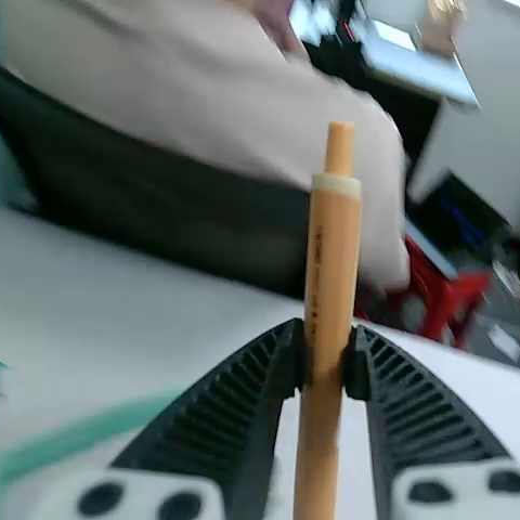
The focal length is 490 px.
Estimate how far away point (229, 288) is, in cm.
56.3
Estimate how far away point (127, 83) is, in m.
0.463
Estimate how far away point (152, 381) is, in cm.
44.5
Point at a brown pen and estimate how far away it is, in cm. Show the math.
Pixel: (335, 192)
Endpoints: (304, 320), (350, 323)
Span in pixels = √((350 − 304)² + (323 − 320)²) = 46 px
Actual span ≈ 1.2 cm
Depth = focal length × actual span ÷ span in pixels = 490 × 1.2 ÷ 46 = 12.8 cm
